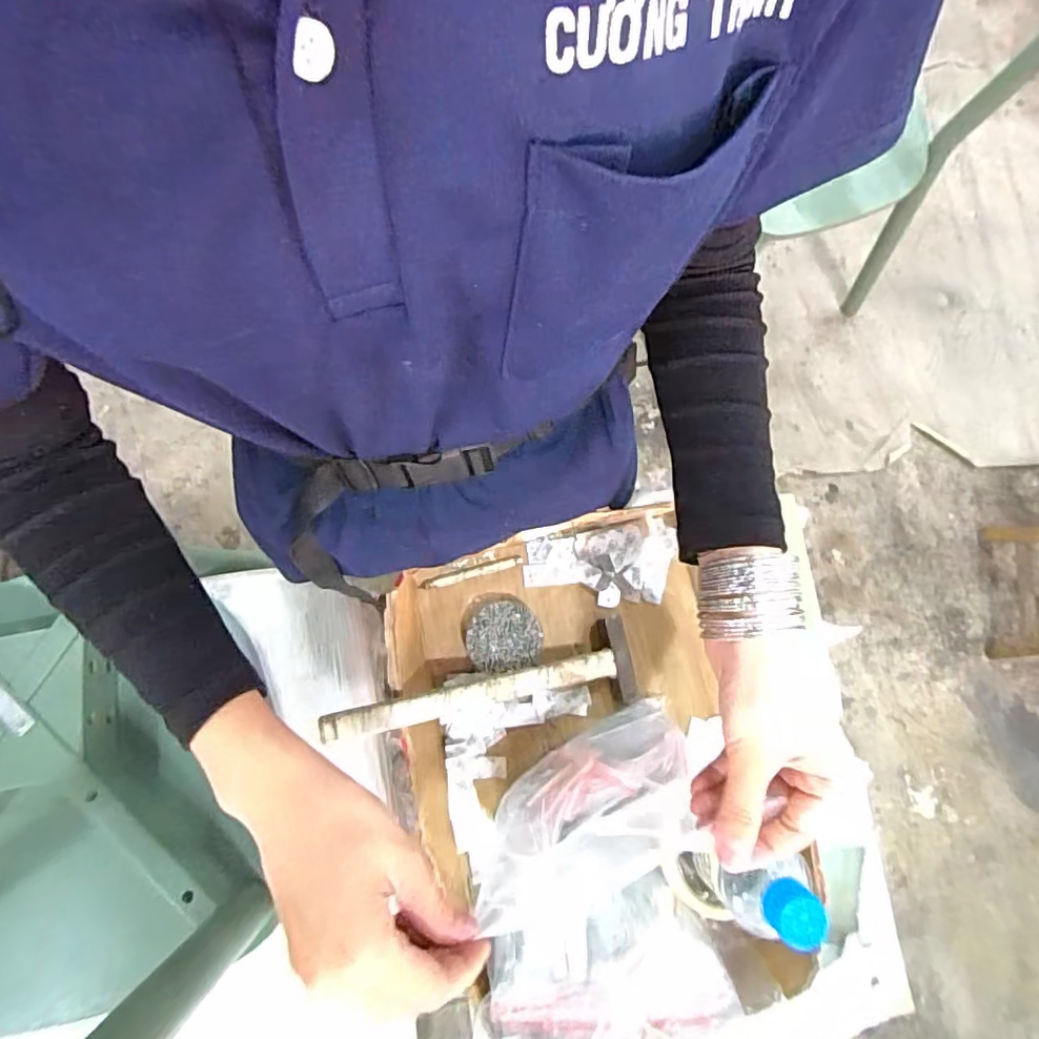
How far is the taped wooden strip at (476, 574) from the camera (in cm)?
49.9
